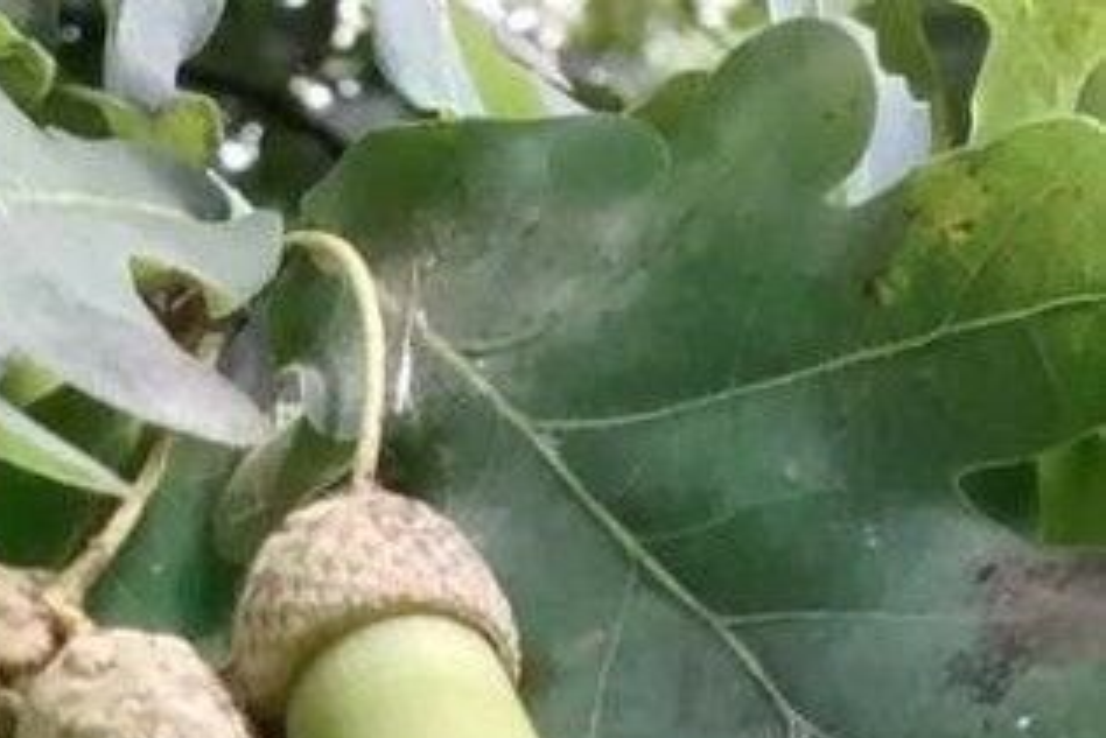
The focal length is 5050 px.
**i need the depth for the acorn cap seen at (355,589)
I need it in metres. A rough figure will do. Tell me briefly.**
From the lens, the acorn cap seen at (355,589) is about 0.26 m away.

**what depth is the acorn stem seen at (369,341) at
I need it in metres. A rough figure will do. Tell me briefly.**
The camera is separated from the acorn stem seen at (369,341) by 0.28 m.

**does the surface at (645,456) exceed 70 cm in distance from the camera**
No.

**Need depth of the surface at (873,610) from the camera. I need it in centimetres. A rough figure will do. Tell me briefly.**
Along the camera's viewing axis, the surface at (873,610) is 27 cm out.

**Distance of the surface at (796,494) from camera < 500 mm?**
Yes.

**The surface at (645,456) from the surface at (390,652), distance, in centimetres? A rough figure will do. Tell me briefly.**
Taking depth into account, the surface at (645,456) and the surface at (390,652) are 3 cm apart.

